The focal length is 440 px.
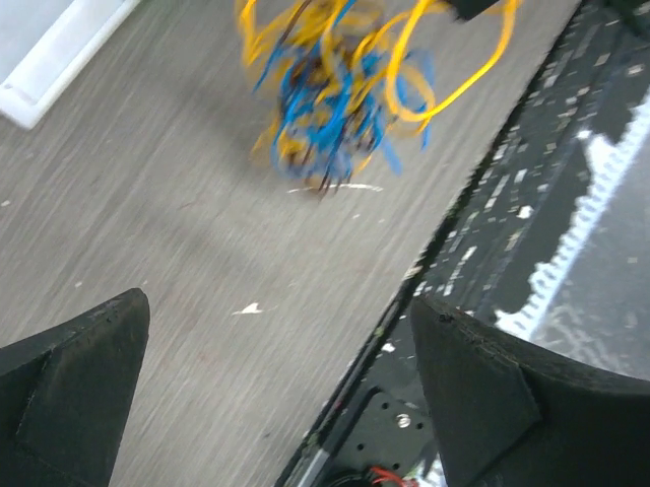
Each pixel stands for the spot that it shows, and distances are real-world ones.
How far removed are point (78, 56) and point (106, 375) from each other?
0.237 meters

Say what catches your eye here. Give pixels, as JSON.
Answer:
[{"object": "cables", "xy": [339, 96]}]

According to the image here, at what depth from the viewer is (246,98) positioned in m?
0.330

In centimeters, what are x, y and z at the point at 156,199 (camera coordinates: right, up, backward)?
(-12.4, 3.3, -31.3)

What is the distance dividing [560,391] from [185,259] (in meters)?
0.288

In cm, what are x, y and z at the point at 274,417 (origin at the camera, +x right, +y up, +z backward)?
(-4.2, -14.2, -35.4)

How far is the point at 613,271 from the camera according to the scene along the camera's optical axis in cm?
45.5

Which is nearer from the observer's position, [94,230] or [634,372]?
[94,230]

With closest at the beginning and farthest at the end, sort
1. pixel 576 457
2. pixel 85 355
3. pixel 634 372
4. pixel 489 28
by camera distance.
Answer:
pixel 576 457, pixel 85 355, pixel 489 28, pixel 634 372

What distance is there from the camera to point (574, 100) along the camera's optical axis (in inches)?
16.89

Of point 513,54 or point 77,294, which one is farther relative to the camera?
point 513,54

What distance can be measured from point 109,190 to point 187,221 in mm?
59

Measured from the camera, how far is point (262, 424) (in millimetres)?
351

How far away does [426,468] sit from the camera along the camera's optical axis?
39.7cm

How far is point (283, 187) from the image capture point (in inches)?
13.55

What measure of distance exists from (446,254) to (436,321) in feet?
0.918

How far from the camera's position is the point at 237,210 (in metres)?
0.333

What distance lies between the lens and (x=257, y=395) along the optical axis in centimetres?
34.8
